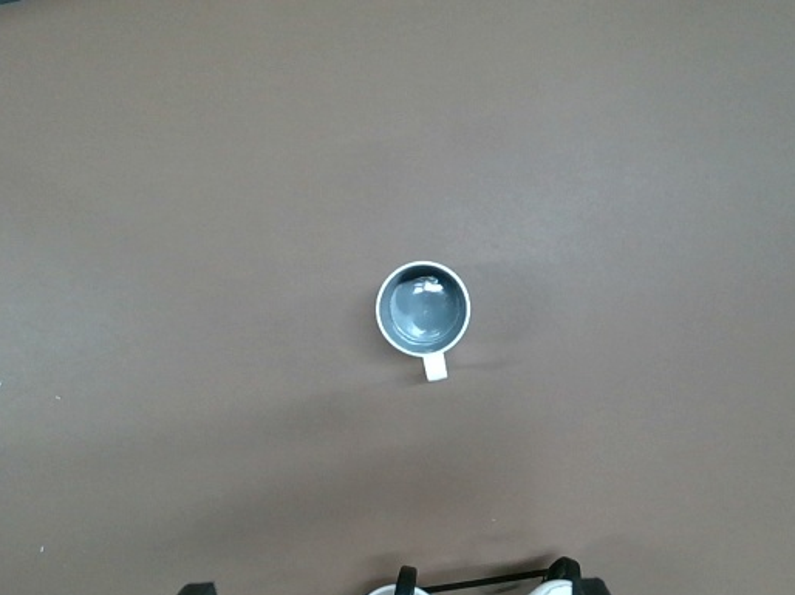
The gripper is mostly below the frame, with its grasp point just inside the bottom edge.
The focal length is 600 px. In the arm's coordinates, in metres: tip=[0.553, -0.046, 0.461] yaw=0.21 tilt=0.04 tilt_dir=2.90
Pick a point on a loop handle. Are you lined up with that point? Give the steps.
Loop handle: pixel (435, 368)
Where the gripper would land: (436, 387)
Gap right in the image ≈ 0.001 m
Gap up in the image ≈ 0.024 m
Image right, in the arm's axes = (cos(yaw), sin(yaw)) = (cos(0.21), sin(0.21)) = (0.978, 0.208)
Image up, in the arm's axes = (-sin(yaw), cos(yaw)) = (-0.208, 0.978)
Move = gap right · image right + gap up · image up = 0.001 · (0.978, 0.208) + 0.024 · (-0.208, 0.978) = (-0.004, 0.024) m
Target = tip + move = (0.553, -0.046) + (-0.004, 0.024) = (0.549, -0.022) m
Length of the move = √((-0.004)² + 0.024²) = 0.024 m
Lined up (within 0.02 m)? 0.024 ≥ 0.02, so no
